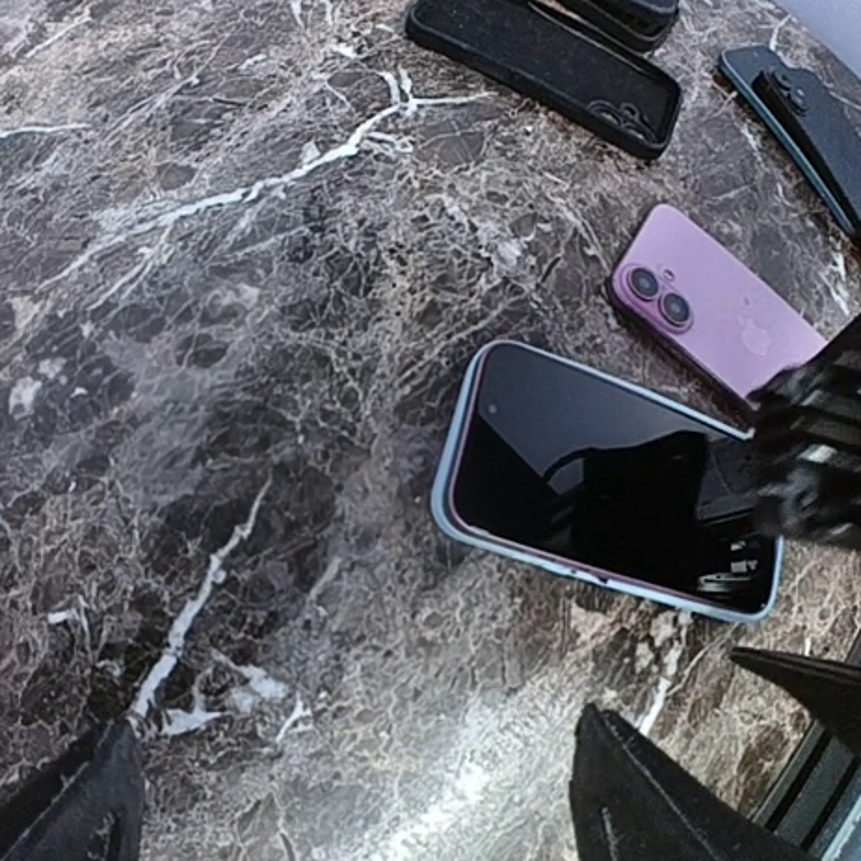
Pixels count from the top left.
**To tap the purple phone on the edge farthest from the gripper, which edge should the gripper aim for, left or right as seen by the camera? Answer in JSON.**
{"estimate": "right"}

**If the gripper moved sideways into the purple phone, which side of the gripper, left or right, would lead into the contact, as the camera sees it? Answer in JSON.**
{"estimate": "right"}

